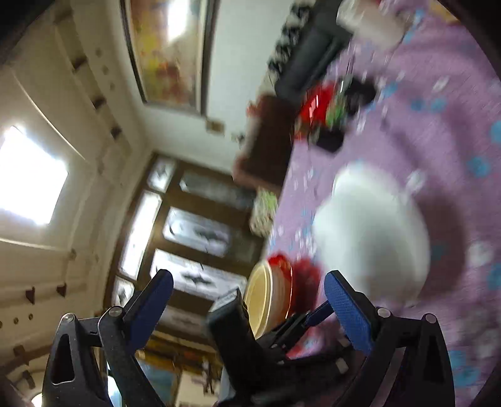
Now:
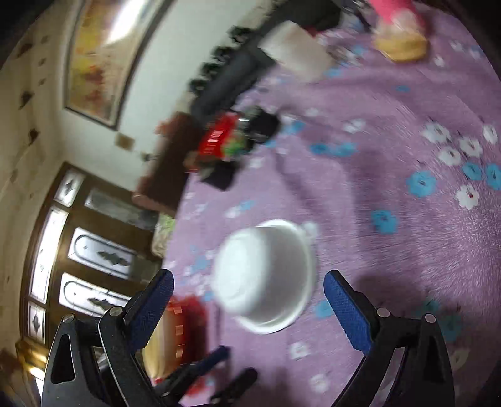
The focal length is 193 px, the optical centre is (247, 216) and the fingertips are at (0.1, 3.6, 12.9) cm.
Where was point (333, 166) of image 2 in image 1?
[432, 120]
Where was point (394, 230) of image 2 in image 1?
[486, 174]
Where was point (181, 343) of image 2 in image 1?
[289, 299]
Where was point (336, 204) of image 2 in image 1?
[438, 154]
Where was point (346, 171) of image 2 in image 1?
[442, 124]
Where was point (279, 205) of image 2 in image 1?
[387, 162]
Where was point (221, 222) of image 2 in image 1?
[333, 184]
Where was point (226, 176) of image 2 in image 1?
[336, 139]
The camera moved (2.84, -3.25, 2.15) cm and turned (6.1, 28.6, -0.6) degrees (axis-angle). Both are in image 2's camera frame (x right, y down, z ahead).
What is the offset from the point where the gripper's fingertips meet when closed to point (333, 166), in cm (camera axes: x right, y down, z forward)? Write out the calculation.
Match in image 1: (432, 120)
Lens distortion: too large to triangulate
Depth ≈ 18.8 cm
Right of the camera ≈ 9.3 cm
Down from the camera ≈ -5.4 cm
Offset = (right, down, depth) - fingertips = (9.3, -5.4, 18.8) - (0.1, 3.6, 12.9) = (9.2, -9.0, 5.9) cm
Is that point where the fingertips would close? no
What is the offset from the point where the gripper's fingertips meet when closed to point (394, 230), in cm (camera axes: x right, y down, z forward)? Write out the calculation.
Match in image 1: (486, 174)
Lens distortion: too large to triangulate
Depth ≈ 12.0 cm
Right of the camera ≈ 11.6 cm
Down from the camera ≈ 1.2 cm
Offset = (right, down, depth) - fingertips = (11.6, 1.2, 12.0) - (0.1, 3.6, 12.9) = (11.5, -2.4, -0.9) cm
Is that point where the fingertips would close? no
